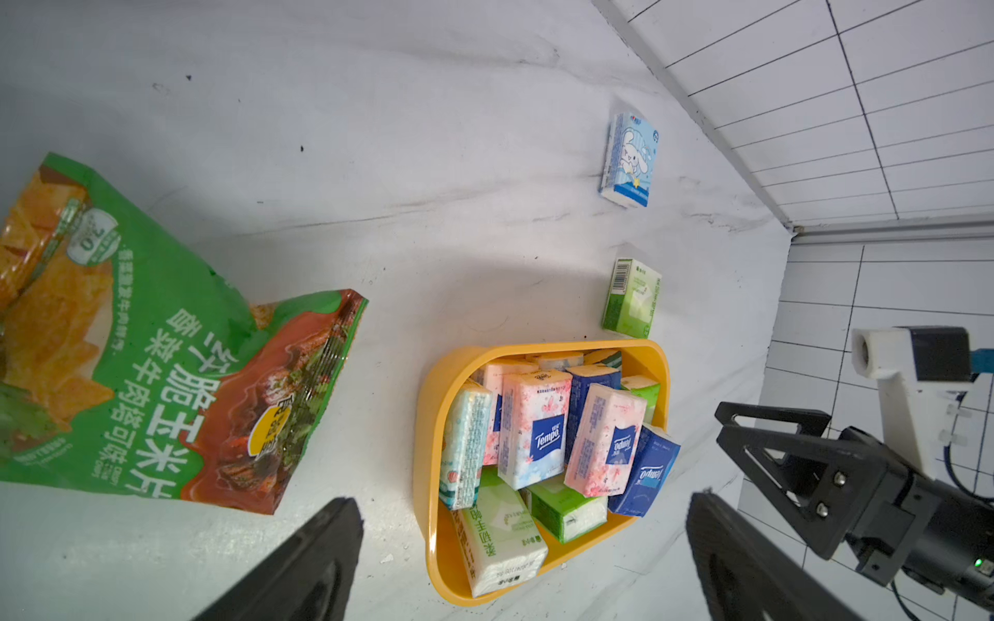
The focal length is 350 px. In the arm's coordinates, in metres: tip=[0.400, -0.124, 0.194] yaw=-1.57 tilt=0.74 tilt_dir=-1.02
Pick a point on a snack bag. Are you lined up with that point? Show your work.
Snack bag: pixel (167, 389)
Where the gripper would land if lowered vertically: (354, 369)
Gap right in the picture ≈ -0.081 m
Gap up in the picture ≈ 0.018 m (measured in the arm's xy plane; from this camera angle, the point appears below the landing spot)
Picture right, in the arm's axes = (cos(yaw), sin(yaw)) = (cos(-1.57), sin(-1.57)) = (0.001, -1.000)
Picture up, in the arm's axes = (-sin(yaw), cos(yaw)) = (1.000, 0.001)
Move = gap right × picture right + gap up × picture up = -0.081 × (0.001, -1.000) + 0.018 × (1.000, 0.001) = (0.018, 0.081) m
New position = tip + move = (0.400, -0.124) + (0.018, 0.081) = (0.418, -0.043) m
Length of the move = √(0.018² + 0.081²) = 0.083 m
Lined up (within 0.02 m)? 0.083 ≥ 0.02, so no
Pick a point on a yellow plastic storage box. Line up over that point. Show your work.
Yellow plastic storage box: pixel (643, 358)
Where the gripper would land if lowered vertically: (354, 369)
Gap right in the picture ≈ 0.247 m
Gap up in the picture ≈ -0.019 m (measured in the arm's xy plane; from this camera angle, the point appears above the landing spot)
Picture right, in the arm's axes = (cos(yaw), sin(yaw)) = (cos(-1.57), sin(-1.57)) = (0.001, -1.000)
Picture up, in the arm's axes = (-sin(yaw), cos(yaw)) = (1.000, 0.001)
Move = gap right × picture right + gap up × picture up = 0.247 × (0.001, -1.000) + (-0.019) × (1.000, 0.001) = (-0.019, -0.247) m
New position = tip + move = (0.400, -0.124) + (-0.019, -0.247) = (0.381, -0.371) m
Length of the move = √((-0.019)² + (-0.247)²) = 0.248 m
Lined up before the move (within 0.02 m)? 0.248 ≥ 0.02, so no
